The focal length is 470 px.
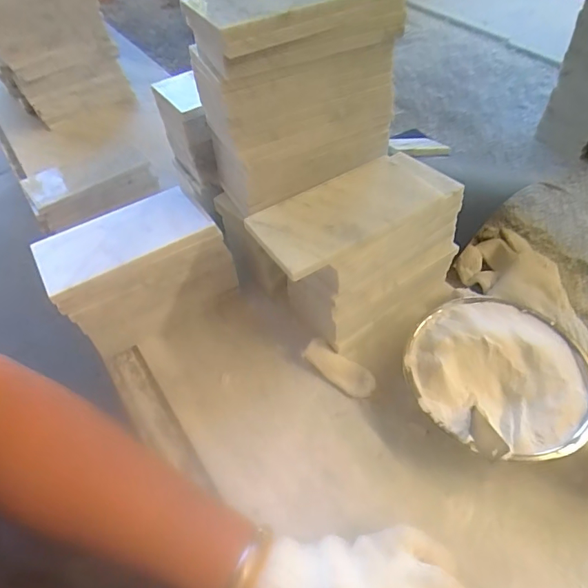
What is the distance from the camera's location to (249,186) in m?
0.412

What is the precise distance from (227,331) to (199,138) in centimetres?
19.8

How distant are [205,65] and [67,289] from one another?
21.5 cm

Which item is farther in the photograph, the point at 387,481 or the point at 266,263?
the point at 266,263

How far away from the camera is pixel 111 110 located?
738 mm

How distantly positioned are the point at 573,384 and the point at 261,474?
261 millimetres

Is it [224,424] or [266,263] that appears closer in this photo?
[224,424]

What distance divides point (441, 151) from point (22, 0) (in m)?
0.564

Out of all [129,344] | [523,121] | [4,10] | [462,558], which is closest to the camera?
[462,558]

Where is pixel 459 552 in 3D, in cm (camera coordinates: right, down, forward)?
(11.8, 18.5, 33.9)

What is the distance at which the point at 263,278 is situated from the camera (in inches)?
19.87

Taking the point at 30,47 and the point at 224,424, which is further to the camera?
the point at 30,47

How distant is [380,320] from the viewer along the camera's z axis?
1.499 ft

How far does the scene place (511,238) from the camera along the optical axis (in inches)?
19.73

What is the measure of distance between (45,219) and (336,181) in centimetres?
38.7

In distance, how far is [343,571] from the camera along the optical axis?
29.3 centimetres

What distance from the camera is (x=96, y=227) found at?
436mm

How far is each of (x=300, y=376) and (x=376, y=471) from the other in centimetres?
10.5

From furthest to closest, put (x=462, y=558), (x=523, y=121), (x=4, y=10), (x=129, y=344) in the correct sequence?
(x=523, y=121) → (x=4, y=10) → (x=129, y=344) → (x=462, y=558)

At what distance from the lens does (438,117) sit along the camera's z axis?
727 millimetres

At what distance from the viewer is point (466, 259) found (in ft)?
1.640

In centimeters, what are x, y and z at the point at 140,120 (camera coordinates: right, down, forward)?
(-24.3, -27.5, 73.4)

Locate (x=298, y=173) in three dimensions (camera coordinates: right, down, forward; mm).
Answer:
(4, -111, 428)
